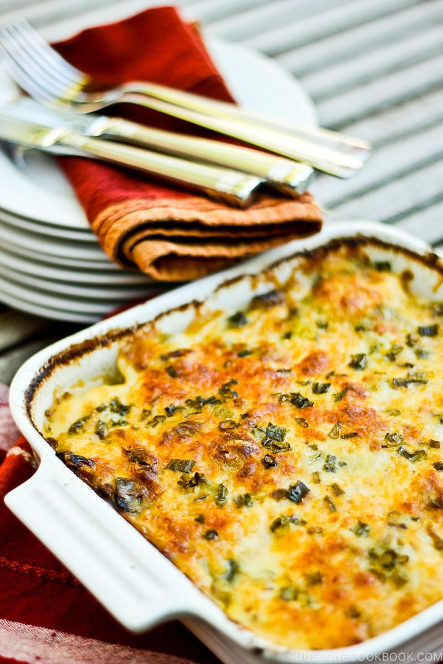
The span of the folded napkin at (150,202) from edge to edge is 3.5 inches.
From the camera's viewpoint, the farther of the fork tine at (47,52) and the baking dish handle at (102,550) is the fork tine.
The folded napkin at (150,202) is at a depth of 21.9 inches.
